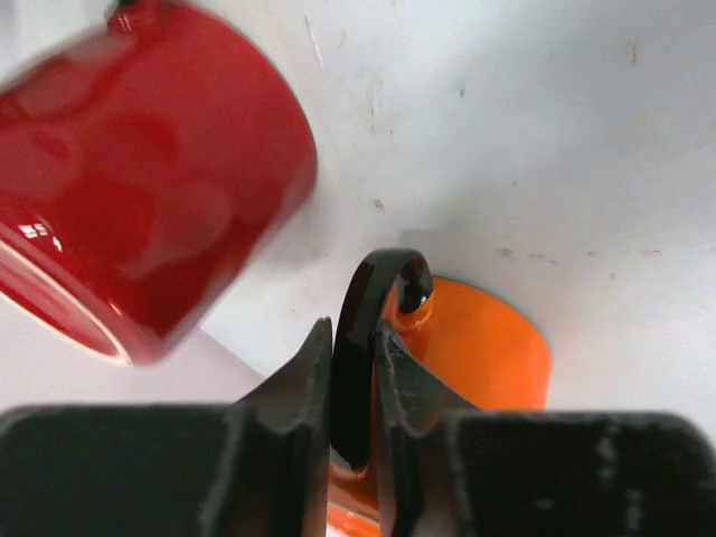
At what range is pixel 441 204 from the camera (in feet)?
0.46

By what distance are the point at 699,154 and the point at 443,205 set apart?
65 mm

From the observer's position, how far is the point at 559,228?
0.13 meters

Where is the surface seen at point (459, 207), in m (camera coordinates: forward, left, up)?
(0.137, -0.031, 0.018)

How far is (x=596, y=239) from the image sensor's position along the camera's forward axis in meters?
0.12

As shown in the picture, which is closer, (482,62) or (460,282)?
(482,62)

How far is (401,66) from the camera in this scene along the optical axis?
112 millimetres

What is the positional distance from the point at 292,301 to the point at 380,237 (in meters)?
0.09

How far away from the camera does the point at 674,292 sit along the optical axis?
0.12m

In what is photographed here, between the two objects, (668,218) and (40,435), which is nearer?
(40,435)

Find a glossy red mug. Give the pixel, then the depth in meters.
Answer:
(145, 190), 0.104 meters

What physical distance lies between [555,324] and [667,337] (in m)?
0.03

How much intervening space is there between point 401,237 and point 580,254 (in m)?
0.06

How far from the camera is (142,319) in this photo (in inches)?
4.23

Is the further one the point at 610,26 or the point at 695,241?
the point at 695,241

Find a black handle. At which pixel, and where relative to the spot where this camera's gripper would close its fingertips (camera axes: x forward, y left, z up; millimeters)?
[364,302], offset (-28, -3, 7)

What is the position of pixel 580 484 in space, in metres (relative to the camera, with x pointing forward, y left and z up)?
(0.030, -0.015, -0.015)

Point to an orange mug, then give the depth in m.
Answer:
[481, 347], 0.150 m

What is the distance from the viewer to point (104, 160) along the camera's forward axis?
0.10 m

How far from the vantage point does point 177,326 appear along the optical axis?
12.0 cm
